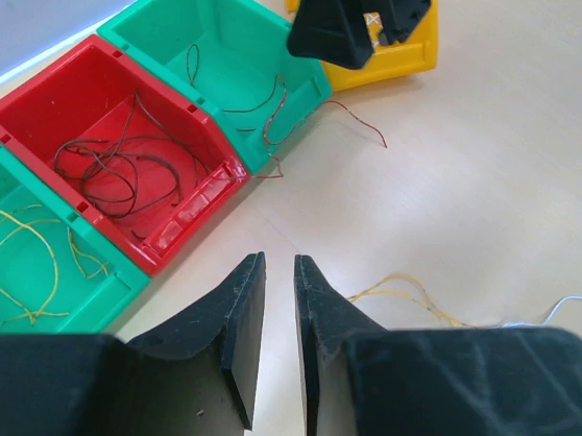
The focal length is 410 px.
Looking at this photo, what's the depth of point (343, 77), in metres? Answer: 0.40 m
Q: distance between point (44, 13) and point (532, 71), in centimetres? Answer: 53 cm
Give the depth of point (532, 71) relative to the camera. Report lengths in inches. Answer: 18 in
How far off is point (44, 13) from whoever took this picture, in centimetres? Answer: 42 cm
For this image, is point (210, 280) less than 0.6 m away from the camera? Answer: yes
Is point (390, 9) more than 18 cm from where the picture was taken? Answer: yes
